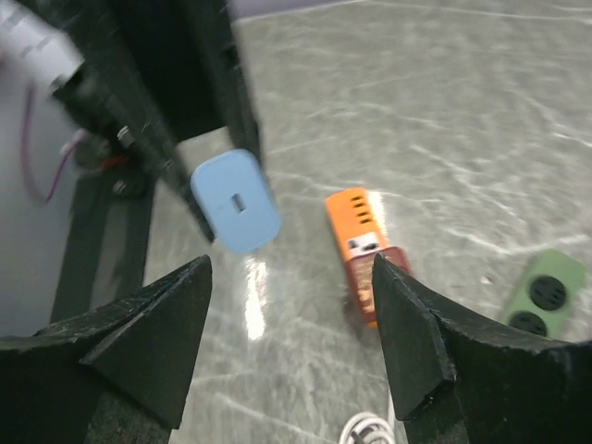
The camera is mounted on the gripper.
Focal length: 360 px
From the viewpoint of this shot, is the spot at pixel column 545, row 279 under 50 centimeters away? Yep
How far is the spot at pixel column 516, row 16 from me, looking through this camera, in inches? 22.0 inches
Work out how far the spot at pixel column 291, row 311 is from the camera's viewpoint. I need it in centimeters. 42.4 centimeters
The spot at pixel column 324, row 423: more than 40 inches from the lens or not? Nope
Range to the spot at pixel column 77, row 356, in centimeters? 6.3 centimeters
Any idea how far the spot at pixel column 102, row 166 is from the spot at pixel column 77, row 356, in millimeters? 560 millimeters
